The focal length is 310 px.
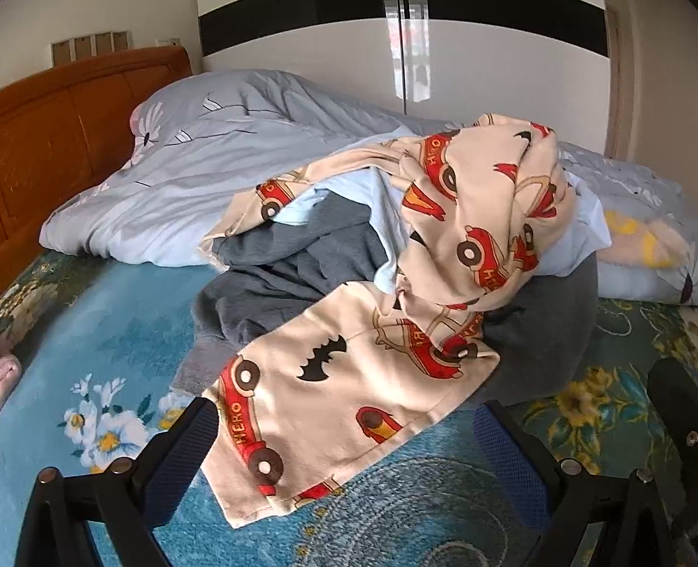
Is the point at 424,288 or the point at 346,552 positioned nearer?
the point at 346,552

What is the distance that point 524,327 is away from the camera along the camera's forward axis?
8.34 inches

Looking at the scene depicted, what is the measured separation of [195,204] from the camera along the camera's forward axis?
42.0cm

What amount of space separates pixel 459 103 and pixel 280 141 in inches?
39.64

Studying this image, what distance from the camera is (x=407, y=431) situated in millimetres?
179

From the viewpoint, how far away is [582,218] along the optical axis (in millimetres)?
244

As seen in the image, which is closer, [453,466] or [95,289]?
[453,466]

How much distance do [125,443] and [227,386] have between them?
0.113m

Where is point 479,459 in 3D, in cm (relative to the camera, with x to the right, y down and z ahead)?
(8.2, 10.8, 15.8)

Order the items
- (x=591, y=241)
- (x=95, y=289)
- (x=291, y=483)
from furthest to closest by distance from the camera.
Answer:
(x=95, y=289) → (x=591, y=241) → (x=291, y=483)

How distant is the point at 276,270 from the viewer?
0.290m

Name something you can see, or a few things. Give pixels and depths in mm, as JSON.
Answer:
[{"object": "cream car-print garment", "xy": [353, 383], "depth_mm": 205}, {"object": "floral bedspread", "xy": [103, 338], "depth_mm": 284}]

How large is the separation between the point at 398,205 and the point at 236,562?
27.9 cm

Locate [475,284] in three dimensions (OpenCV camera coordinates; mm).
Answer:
(94, 0, 217)

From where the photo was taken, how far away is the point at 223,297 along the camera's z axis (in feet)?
0.877

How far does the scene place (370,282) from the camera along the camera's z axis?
0.768 feet

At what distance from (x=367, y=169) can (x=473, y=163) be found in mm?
92

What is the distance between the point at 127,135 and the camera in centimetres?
82.9
